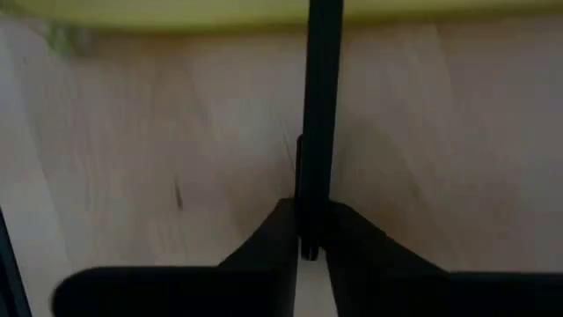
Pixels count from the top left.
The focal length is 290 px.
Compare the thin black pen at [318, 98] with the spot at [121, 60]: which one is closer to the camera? thin black pen at [318, 98]
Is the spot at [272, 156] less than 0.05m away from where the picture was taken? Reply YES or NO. NO
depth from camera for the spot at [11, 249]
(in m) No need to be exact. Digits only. 0.13
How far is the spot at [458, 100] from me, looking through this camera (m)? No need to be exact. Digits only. 0.09
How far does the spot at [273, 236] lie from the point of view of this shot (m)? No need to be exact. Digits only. 0.07
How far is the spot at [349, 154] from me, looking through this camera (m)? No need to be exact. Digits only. 0.10
